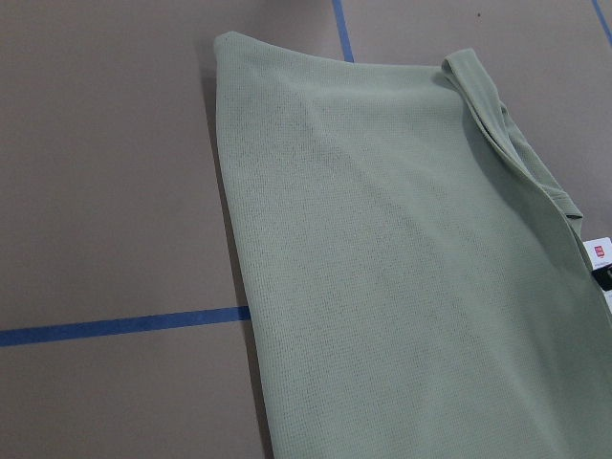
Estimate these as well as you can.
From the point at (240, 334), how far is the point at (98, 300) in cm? 9.8 cm
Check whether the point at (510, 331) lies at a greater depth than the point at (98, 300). yes
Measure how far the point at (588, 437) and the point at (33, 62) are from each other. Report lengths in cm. 53.8 cm
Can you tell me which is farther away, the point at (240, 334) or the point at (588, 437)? the point at (588, 437)
